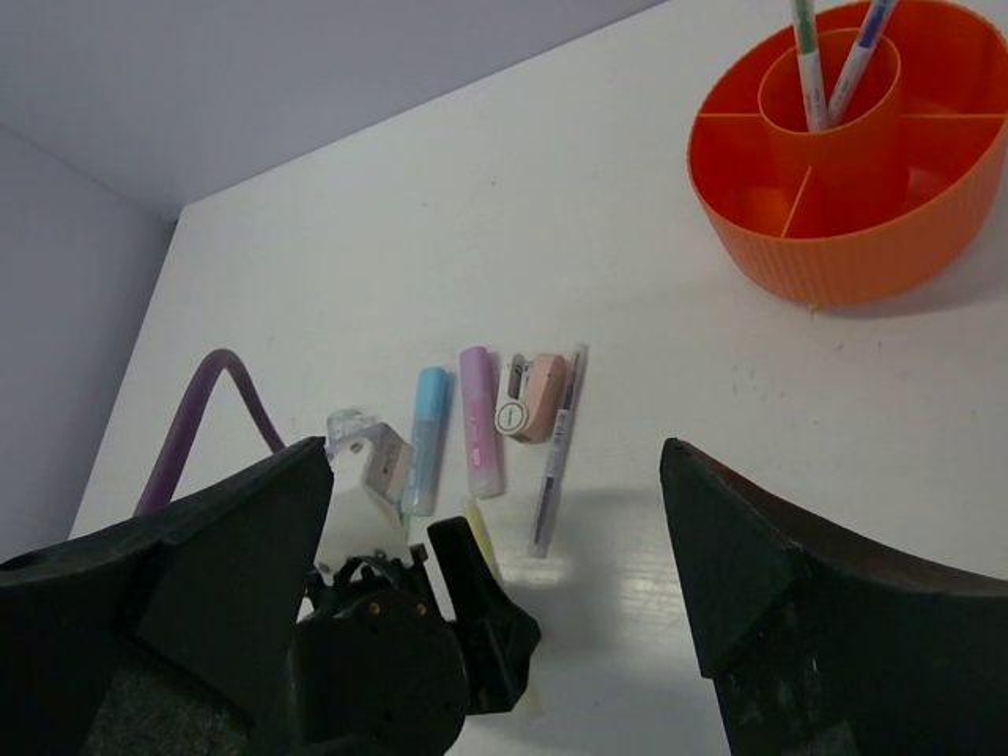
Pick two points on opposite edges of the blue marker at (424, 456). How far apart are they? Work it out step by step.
Real size ≈ 11.6 cm
Opposite edges: (416, 514), (437, 367)
Size in the image = sqrt((437 - 416)^2 + (514 - 367)^2) = 148 px
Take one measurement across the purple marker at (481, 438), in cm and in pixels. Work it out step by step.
Real size ≈ 11.5 cm
Opposite edges: (472, 349), (487, 496)
Size in the image = sqrt((487 - 472)^2 + (496 - 349)^2) = 148 px
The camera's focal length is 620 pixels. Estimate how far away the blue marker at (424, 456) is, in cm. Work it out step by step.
Depth = focal length * real size / size in the image = 620 * 11.6 / 148 = 48.6 cm
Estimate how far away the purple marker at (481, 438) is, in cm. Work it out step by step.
Depth = focal length * real size / size in the image = 620 * 11.5 / 148 = 48.2 cm
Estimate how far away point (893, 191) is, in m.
0.313
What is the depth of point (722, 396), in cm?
38.6
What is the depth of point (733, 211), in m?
0.375
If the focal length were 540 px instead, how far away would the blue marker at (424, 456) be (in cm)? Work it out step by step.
Depth = focal length * real size / size in the image = 540 * 11.6 / 148 = 42.3 cm
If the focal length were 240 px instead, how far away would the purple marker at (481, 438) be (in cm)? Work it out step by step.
Depth = focal length * real size / size in the image = 240 * 11.5 / 148 = 18.6 cm
